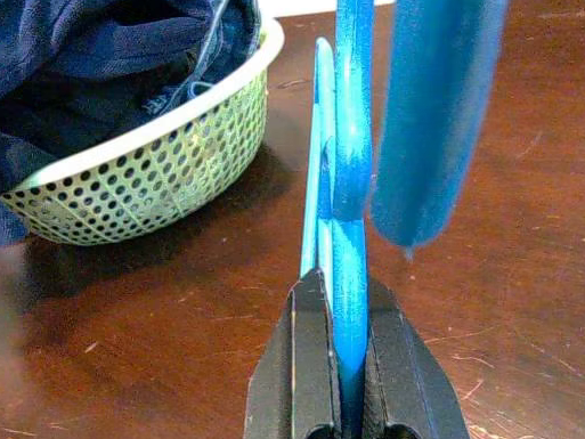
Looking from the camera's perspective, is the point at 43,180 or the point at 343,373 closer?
the point at 343,373

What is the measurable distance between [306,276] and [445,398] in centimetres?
3.5

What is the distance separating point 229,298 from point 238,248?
1.57 inches

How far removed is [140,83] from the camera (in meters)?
0.238

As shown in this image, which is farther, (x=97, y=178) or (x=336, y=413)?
(x=97, y=178)

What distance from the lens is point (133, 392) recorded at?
22.5 centimetres

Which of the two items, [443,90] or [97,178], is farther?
[97,178]

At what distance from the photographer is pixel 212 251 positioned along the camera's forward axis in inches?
11.39

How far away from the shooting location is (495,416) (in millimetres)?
166

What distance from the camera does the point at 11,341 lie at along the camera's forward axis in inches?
11.19

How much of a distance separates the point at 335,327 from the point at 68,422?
0.202m

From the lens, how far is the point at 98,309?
0.282 m

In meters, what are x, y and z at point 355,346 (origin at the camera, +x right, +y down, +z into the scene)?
(0.010, 0.021, 0.077)

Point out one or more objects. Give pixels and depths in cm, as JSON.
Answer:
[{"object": "green perforated basket", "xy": [148, 170], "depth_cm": 24.9}]

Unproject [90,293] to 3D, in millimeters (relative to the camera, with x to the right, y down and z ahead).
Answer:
(-129, 48, 295)

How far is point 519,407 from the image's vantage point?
167 mm

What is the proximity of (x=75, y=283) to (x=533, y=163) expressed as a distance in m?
0.297

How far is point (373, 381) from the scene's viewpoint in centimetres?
7.2
